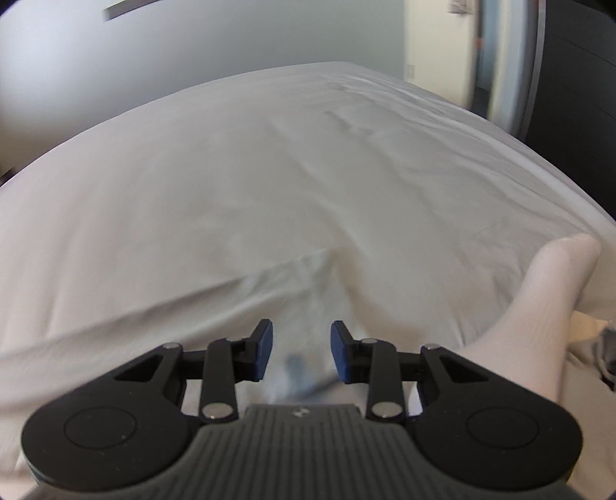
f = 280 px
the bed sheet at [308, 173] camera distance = 34.3 centimetres
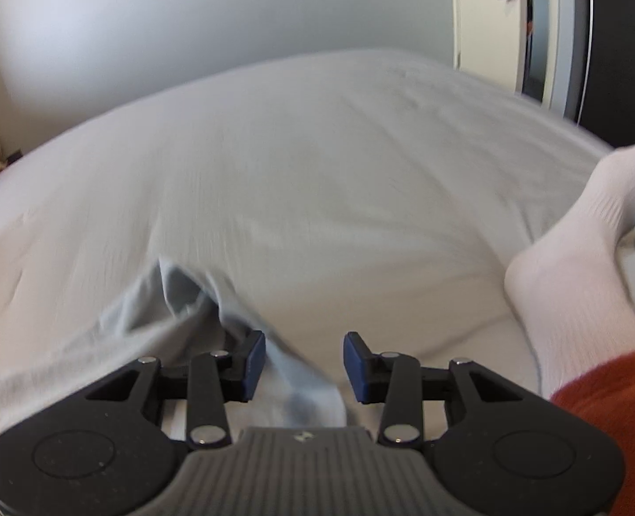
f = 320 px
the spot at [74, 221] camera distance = 37.9 centimetres
